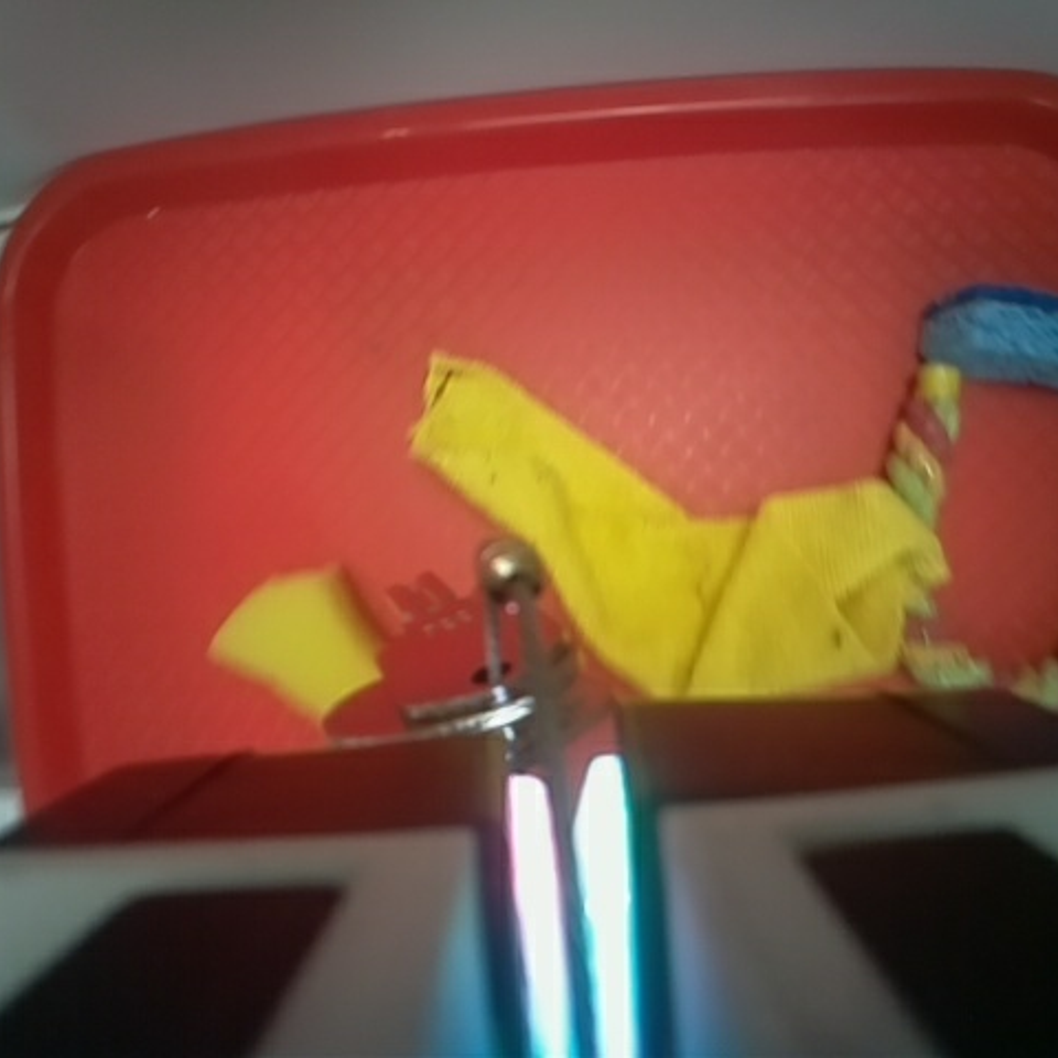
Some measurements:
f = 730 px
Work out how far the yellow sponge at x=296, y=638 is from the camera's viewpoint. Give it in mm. Its depth is about 219 millimeters.
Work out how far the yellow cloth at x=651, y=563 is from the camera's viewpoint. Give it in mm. Its depth is about 223 millimeters.
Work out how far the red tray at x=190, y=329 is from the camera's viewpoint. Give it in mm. Its depth is about 254 millimeters.
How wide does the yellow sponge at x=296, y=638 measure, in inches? My estimate is 1.6 inches.
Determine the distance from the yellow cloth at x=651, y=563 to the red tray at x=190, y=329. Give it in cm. Just about 18.3 centimeters.
